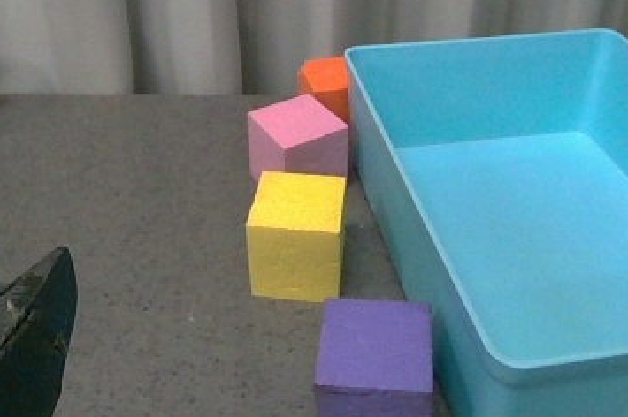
For the yellow cube at (294, 228), is its width over 0.02 metres? (yes/no)
Yes.
How much is the distance from the yellow cube at (294, 228) to the blue bin at (533, 166)?
About 0.257 metres.
the depth at the yellow cube at (294, 228)?
About 0.423 metres.
